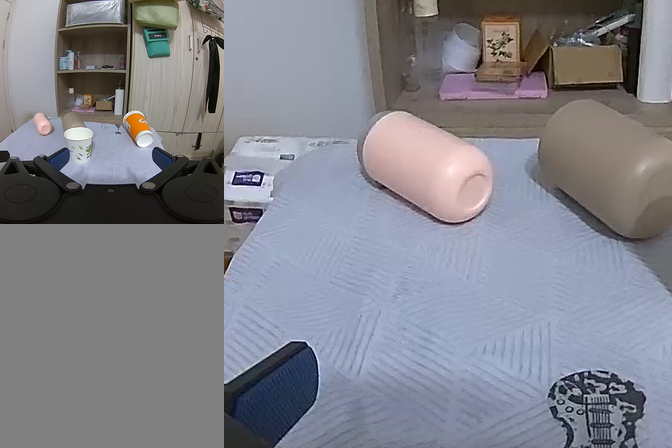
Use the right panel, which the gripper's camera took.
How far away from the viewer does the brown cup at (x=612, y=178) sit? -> Approximately 0.373 meters
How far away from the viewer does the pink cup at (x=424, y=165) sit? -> Approximately 0.410 meters
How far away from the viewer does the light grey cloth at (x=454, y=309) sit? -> Approximately 0.346 meters
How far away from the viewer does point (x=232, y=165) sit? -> Approximately 1.038 meters
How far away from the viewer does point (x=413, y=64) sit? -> Approximately 0.962 meters
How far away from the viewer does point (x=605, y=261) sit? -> Approximately 0.378 meters
